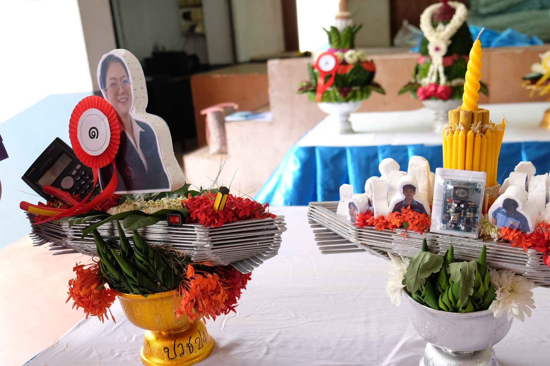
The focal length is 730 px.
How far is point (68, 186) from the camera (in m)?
1.179
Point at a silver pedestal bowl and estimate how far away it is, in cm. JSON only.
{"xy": [459, 347], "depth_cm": 102.0}
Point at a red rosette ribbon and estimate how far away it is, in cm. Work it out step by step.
Pixel: (93, 146)
Endpoints: (87, 210), (98, 97)
Apparent size = √((98 − 87)² + (210 − 97)²) = 114 px
Real size ≈ 17.1 cm
Distance = focal length × real size ÷ apparent size = 730 × 17.1 ÷ 114 = 109.5 cm
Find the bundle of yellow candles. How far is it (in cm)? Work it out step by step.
Pixel: (473, 128)
Endpoints: (480, 31), (488, 186)
Apparent size = √((488 − 480)² + (186 − 31)²) = 155 px
Real size ≈ 21.9 cm
Distance = focal length × real size ÷ apparent size = 730 × 21.9 ÷ 155 = 103.1 cm
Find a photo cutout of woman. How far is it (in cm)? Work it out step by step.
Pixel: (133, 134)
Endpoints: (109, 53), (146, 191)
Apparent size = √((146 − 109)² + (191 − 53)²) = 143 px
Real size ≈ 21.5 cm
Distance = focal length × real size ÷ apparent size = 730 × 21.5 ÷ 143 = 109.8 cm
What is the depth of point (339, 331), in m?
1.211
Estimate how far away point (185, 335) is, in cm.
113.9
